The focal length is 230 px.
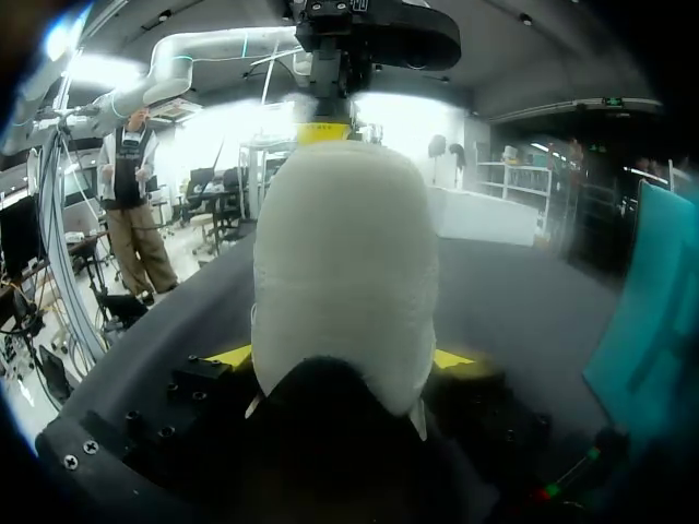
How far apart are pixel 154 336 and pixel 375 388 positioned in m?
0.187

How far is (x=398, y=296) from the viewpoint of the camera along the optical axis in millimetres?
64

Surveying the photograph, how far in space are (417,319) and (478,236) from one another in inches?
18.90

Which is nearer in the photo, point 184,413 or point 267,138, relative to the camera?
point 184,413

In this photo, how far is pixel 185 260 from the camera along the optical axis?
226.0 centimetres

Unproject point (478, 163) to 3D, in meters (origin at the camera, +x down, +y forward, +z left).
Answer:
(-2.224, 4.058, -2.991)

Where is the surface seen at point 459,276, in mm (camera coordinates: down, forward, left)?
(16, 273, -152)

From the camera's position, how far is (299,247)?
0.062 meters

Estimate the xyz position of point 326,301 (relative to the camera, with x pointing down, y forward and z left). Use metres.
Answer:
(0.010, 0.062, 0.004)

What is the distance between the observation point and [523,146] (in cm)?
307.3

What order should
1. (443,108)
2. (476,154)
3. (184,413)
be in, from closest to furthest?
(184,413)
(443,108)
(476,154)

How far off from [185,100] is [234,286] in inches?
215.68

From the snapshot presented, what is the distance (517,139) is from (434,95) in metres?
1.979

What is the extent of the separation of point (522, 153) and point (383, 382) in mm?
4704

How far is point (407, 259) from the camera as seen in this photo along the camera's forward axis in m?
0.063

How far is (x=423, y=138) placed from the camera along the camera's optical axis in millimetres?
4074

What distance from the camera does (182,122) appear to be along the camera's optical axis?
3527mm

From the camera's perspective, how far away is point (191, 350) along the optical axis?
13.6cm

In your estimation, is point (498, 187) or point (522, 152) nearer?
point (522, 152)

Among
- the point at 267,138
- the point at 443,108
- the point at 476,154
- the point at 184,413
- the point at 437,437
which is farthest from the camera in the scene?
the point at 476,154

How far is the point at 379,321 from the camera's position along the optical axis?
0.210ft

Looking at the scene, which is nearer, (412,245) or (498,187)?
(412,245)

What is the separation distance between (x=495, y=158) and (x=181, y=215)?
7.240 meters
